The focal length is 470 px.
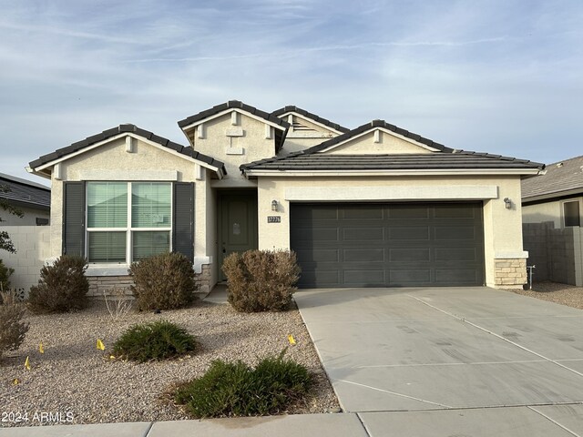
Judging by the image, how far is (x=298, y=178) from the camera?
12.1m

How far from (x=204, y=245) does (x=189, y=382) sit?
6445mm

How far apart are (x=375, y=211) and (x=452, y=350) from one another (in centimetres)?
643

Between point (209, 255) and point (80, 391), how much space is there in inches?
264

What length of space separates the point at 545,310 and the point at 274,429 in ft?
23.6

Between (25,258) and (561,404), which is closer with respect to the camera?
(561,404)

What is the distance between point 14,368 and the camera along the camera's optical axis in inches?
228

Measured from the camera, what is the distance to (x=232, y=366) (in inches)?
196

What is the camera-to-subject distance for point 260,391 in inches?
180

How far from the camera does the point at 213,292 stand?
11820mm

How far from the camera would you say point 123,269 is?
10938 millimetres

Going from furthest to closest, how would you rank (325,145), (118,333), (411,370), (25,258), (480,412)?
(325,145), (25,258), (118,333), (411,370), (480,412)

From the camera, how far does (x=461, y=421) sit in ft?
13.6

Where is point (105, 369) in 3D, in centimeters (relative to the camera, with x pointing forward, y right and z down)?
(572, -228, 184)

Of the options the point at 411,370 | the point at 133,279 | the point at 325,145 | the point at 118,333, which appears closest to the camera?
the point at 411,370

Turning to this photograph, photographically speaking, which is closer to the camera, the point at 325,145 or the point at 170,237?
the point at 170,237

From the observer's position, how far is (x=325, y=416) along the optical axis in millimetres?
4320

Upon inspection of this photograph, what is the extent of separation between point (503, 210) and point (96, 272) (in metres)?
10.2

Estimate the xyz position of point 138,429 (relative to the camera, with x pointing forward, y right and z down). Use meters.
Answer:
(4.09, -1.33, 1.84)

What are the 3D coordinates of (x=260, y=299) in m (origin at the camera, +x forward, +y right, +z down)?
(8.78, -0.59, 1.53)

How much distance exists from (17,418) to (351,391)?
321 centimetres

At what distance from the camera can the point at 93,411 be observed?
4461 mm

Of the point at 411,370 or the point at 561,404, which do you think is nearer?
the point at 561,404
